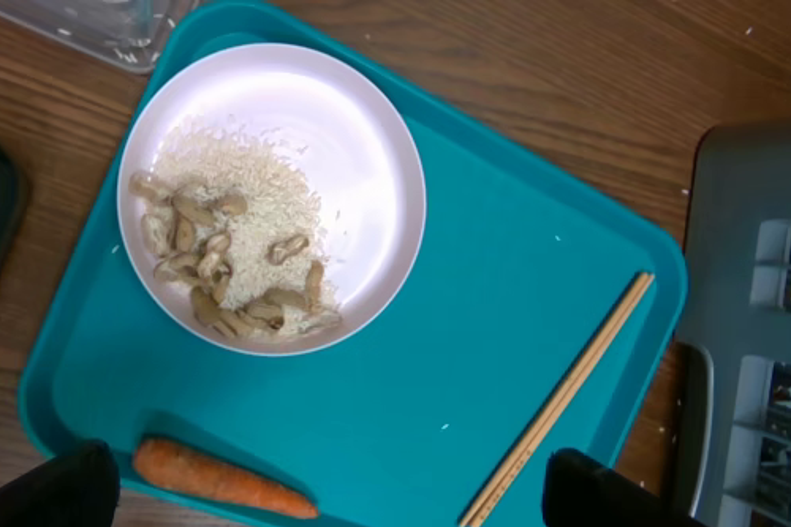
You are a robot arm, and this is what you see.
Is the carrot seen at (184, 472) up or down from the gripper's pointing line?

down

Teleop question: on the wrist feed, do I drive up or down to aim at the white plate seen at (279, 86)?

up

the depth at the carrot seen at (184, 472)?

307 mm

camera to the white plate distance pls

313 mm

